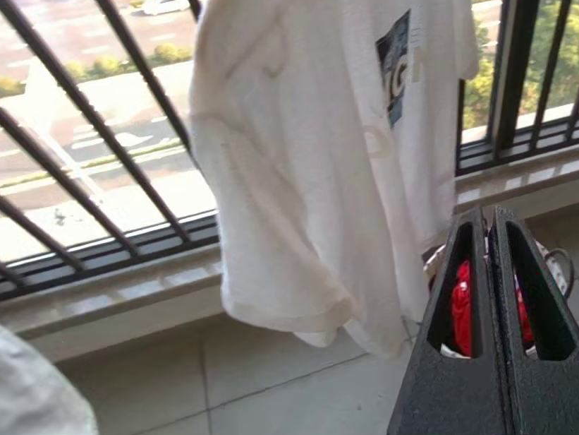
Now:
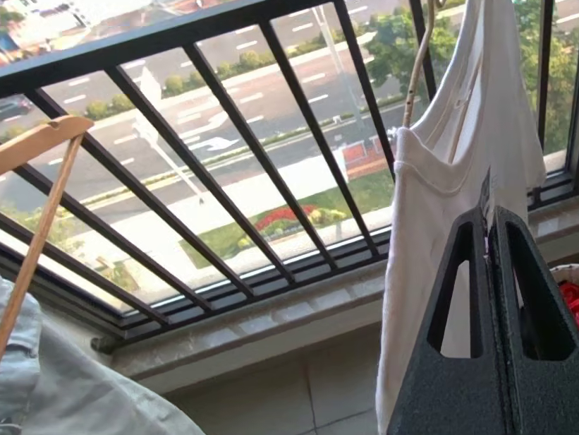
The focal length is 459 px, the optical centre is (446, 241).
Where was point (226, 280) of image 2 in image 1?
[108, 238]
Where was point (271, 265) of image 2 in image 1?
[164, 223]
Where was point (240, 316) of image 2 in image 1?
[120, 280]
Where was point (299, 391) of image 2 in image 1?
[191, 370]
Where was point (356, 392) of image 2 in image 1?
[254, 370]
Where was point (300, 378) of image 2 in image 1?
[193, 354]
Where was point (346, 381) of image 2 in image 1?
[244, 358]
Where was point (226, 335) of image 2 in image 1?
[100, 302]
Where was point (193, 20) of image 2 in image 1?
out of view
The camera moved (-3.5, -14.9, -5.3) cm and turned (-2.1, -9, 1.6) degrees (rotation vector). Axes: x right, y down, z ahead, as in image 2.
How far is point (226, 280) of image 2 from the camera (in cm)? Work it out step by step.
In image 1: (108, 238)
Lens distortion: small
Without the rotation = (108, 238) rotated by (2.1, 9, -1.6) degrees = (208, 230)
Parallax in y = 230 − 280 = -50 px
Pixels from centre = 230 − 241 = -11 px
Depth = (focal length × move down − pixels from centre × move ahead) / parallax = (459 × (-14.9) − (-11) × (-5.3)) / (-50) = (-6839.1 − 58.3) / (-50) = -6897.4 / (-50) = 137.9 cm
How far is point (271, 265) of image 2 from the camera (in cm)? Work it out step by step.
In image 1: (164, 223)
Lens distortion: small
Without the rotation = (164, 223) rotated by (2.1, 9, -1.6) degrees = (254, 214)
Parallax in y = 214 − 265 = -51 px
Pixels from centre = 214 − 241 = -27 px
Depth = (focal length × move down − pixels from centre × move ahead) / parallax = (459 × (-14.9) − (-27) × (-5.3)) / (-51) = (-6839.1 − 143.1) / (-51) = -6982.2 / (-51) = 136.9 cm
